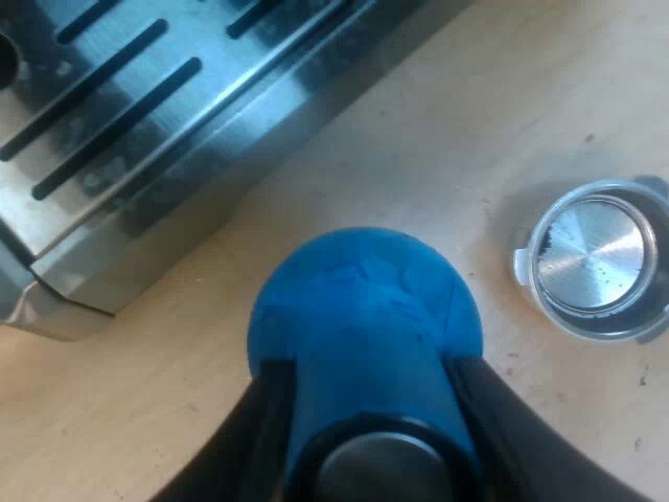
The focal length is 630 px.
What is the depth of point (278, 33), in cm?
20.5
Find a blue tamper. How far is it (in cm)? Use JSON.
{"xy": [365, 315], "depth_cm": 10.7}
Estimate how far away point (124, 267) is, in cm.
21.4
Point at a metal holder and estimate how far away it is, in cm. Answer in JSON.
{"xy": [598, 259], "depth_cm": 25.2}
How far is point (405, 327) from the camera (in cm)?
10.5
